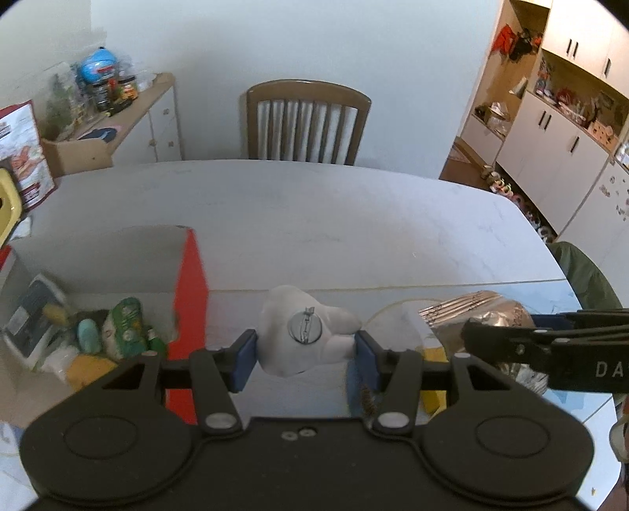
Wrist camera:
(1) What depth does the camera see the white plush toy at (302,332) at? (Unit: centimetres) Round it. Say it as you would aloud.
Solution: Fourteen centimetres.
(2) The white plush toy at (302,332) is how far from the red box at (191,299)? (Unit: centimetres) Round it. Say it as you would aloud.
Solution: Sixteen centimetres.
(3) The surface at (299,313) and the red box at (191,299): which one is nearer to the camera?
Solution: The surface at (299,313).
